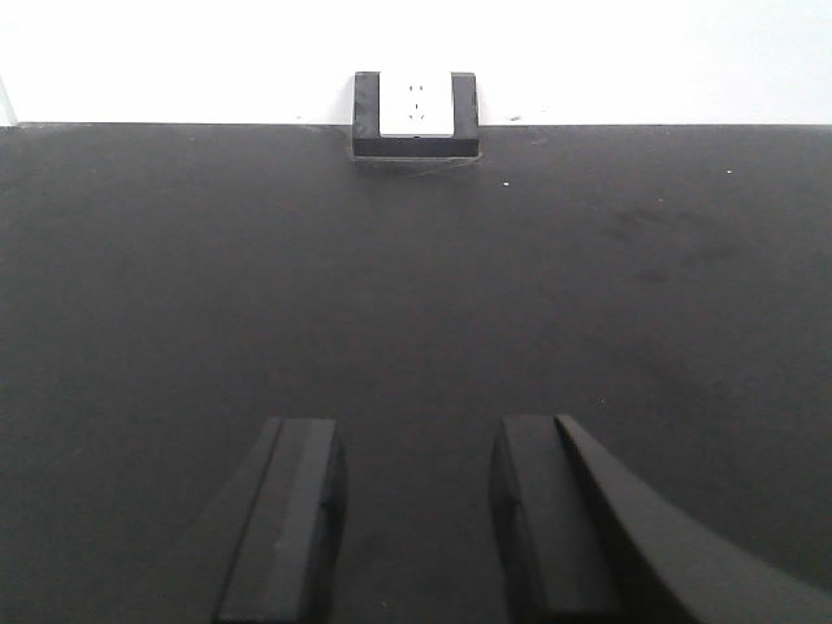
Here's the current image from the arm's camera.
Question: Any idea how wide the wall socket is? Reply in plain English.
Answer: 9 centimetres or so.

Question: What's the camera depth reading for the wall socket? Reply in plain English.
Answer: Maybe 74 centimetres.

